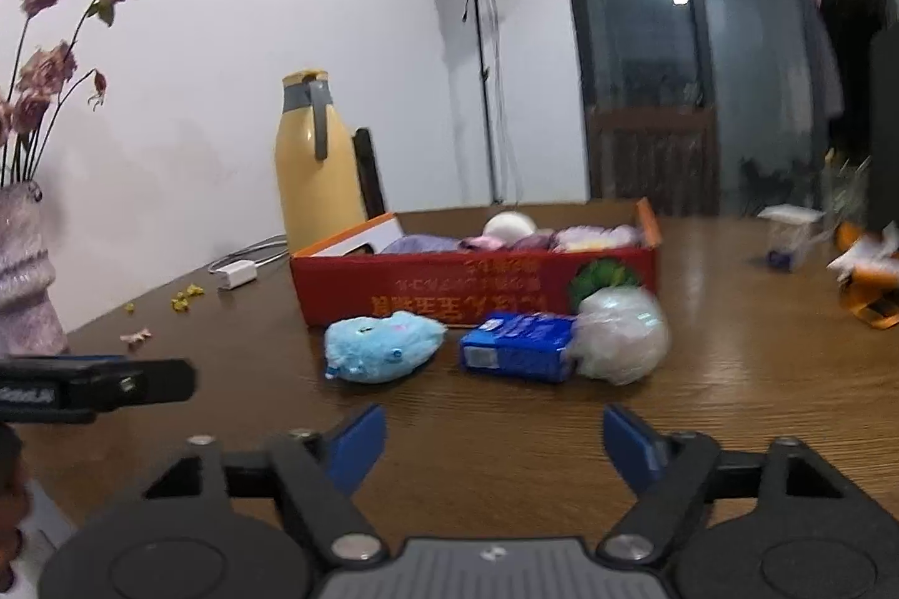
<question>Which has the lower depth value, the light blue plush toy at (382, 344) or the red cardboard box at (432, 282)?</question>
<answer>Between the red cardboard box at (432, 282) and the light blue plush toy at (382, 344), the nearer to the camera turns out to be the light blue plush toy.</answer>
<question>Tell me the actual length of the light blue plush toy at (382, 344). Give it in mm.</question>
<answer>Taking its longest dimension, the light blue plush toy at (382, 344) measures about 87 millimetres.</answer>
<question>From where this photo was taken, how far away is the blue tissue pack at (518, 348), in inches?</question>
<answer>The blue tissue pack at (518, 348) appears at a camera distance of 11.8 inches.</answer>
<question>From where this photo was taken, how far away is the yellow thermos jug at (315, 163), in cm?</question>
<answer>The distance from the camera to the yellow thermos jug at (315, 163) is 66.8 centimetres.</answer>
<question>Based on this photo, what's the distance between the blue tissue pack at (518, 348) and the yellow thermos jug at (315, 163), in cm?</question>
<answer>The direct distance between the blue tissue pack at (518, 348) and the yellow thermos jug at (315, 163) works out to 53.4 centimetres.</answer>
